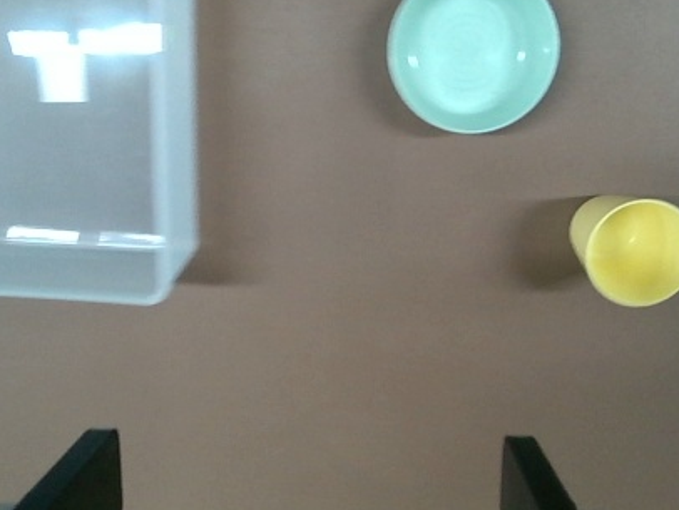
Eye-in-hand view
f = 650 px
Point to the bowl. If it isn't there, say 'can't see it'.
=> 474,47
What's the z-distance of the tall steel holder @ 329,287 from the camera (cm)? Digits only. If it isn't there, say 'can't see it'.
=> can't see it
